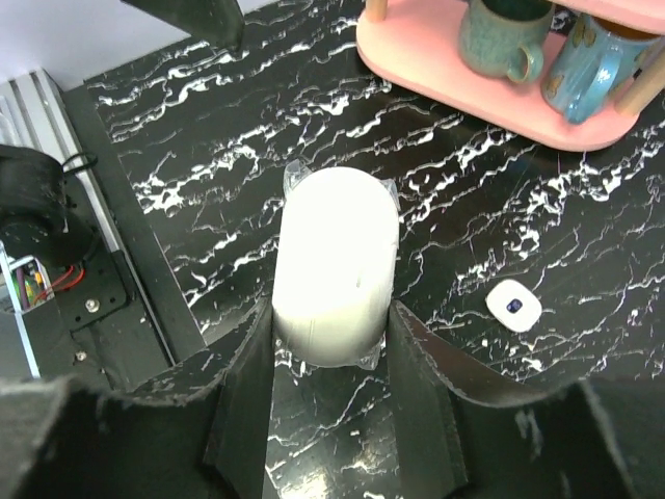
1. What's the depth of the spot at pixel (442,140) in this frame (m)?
0.537 m
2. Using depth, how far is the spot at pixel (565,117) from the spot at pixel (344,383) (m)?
0.404 m
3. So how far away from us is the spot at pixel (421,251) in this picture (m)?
0.476 m
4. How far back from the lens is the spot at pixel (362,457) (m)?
0.393 m
